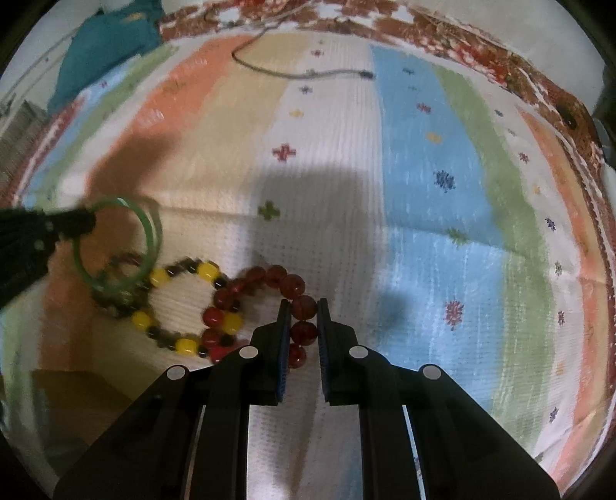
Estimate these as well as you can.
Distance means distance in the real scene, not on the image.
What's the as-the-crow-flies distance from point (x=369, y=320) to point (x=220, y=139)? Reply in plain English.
The direct distance between point (x=369, y=320) and point (x=220, y=139) works out to 0.200 m.
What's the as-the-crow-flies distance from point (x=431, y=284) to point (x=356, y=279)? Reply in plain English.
The direct distance between point (x=431, y=284) and point (x=356, y=279) works out to 0.055 m.
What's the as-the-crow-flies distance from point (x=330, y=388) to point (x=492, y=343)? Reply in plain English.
The direct distance between point (x=330, y=388) and point (x=492, y=343) works out to 0.155 m.
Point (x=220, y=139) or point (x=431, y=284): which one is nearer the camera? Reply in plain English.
Comparing point (x=220, y=139) and point (x=431, y=284), the smaller distance from the camera belongs to point (x=431, y=284).
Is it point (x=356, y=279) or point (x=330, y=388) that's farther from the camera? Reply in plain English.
Of the pair point (x=356, y=279) and point (x=330, y=388), the one farther out is point (x=356, y=279).
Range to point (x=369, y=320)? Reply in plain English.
As far as I can tell, point (x=369, y=320) is 0.141 m from the camera.
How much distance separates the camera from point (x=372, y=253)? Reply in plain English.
From where the picture was taken, point (x=372, y=253) is about 0.154 m away.
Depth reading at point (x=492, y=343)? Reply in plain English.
Relative to the camera, point (x=492, y=343) sits at a depth of 0.134 m.
